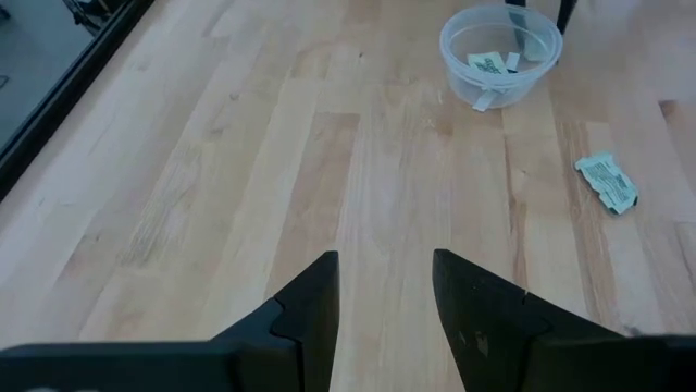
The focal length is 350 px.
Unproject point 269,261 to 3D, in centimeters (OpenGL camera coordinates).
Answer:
(-6.6, -5.0, -28.6)

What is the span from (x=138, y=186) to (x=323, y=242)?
199 mm

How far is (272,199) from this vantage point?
31.7 centimetres

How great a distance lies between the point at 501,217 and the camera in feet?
0.936

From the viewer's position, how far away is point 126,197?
33.7 centimetres

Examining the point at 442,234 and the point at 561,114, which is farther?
the point at 561,114

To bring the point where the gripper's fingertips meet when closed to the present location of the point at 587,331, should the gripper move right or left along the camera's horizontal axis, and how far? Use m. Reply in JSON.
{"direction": "right", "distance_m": 0.030}

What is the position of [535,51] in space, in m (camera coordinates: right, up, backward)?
(0.179, 0.143, -0.338)

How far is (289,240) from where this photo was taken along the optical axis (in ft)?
0.968

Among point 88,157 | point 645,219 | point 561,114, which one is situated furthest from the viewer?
point 88,157

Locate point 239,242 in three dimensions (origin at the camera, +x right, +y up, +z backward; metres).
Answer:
(-0.094, -0.036, -0.299)

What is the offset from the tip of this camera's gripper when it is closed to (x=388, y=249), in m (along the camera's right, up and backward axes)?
(0.020, -0.021, -0.171)

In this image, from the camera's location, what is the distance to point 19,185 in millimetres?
360

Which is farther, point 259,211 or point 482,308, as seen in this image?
point 259,211

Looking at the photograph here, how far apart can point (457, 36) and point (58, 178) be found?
0.428 meters

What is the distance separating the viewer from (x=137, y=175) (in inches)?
13.80

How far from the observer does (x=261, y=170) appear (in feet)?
1.105

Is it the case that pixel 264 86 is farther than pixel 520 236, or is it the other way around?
pixel 264 86

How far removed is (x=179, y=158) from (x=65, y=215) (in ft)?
0.383

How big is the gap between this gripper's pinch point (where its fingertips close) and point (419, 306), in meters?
0.162

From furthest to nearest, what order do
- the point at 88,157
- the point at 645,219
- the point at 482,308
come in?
the point at 88,157 > the point at 645,219 > the point at 482,308

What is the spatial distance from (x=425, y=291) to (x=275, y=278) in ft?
0.383

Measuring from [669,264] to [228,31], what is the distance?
0.520 m

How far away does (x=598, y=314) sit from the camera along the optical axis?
0.787 ft

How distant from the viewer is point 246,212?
313mm

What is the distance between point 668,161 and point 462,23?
217mm

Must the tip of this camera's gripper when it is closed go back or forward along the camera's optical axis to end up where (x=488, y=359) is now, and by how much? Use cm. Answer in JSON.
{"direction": "back", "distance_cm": 3.7}
